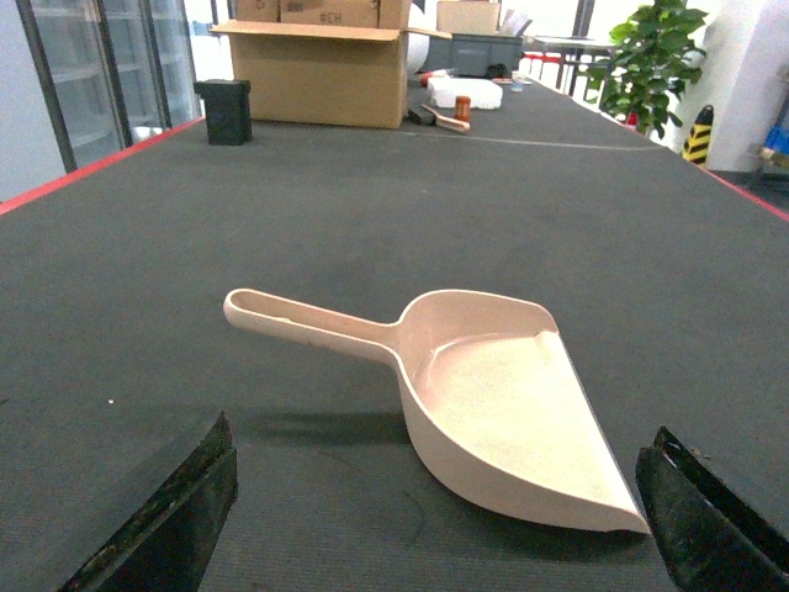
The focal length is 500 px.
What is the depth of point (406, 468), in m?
0.337
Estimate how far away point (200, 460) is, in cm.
8.6
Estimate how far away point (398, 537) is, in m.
0.293
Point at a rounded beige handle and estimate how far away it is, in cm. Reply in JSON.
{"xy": [255, 311], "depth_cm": 36.6}
